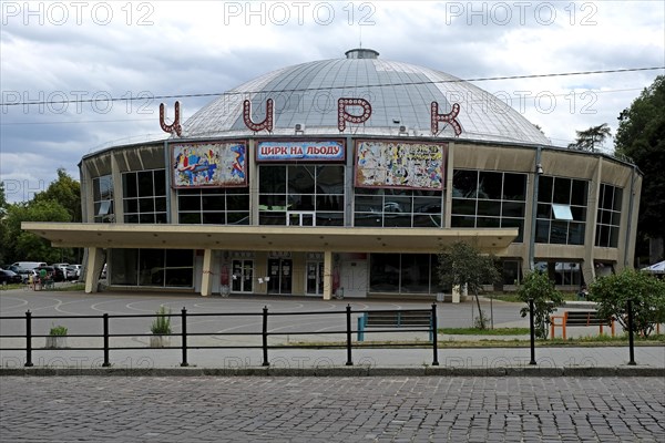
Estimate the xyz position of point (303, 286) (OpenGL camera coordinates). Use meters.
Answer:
(-1.96, -4.32, -48.81)

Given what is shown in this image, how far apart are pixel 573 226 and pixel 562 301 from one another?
33273 millimetres

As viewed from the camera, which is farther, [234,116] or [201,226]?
[234,116]

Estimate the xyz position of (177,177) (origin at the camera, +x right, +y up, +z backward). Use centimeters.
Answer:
(-1070, 303, -5072)

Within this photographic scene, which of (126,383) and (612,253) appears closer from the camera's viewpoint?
(126,383)

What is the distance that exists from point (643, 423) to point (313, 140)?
131 feet

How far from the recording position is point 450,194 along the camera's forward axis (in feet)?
160

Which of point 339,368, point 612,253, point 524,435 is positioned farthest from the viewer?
point 612,253

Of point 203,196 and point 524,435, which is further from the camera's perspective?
point 203,196

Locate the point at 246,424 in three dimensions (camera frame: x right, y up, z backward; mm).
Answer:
(-1057, -2502, -9016)

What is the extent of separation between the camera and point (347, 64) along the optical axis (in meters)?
64.0

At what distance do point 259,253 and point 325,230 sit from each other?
275 inches

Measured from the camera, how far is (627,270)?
1931 cm

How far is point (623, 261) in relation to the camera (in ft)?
189

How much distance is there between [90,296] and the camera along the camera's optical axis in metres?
46.3

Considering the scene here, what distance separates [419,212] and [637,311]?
30203 millimetres

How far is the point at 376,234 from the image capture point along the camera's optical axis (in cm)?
4403

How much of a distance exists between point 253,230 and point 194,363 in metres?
30.2

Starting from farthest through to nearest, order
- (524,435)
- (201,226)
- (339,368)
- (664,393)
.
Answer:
(201,226), (339,368), (664,393), (524,435)

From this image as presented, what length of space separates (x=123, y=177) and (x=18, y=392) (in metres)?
44.4

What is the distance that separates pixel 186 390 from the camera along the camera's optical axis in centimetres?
1225

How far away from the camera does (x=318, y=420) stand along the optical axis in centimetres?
929

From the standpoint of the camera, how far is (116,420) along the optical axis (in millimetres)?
9398
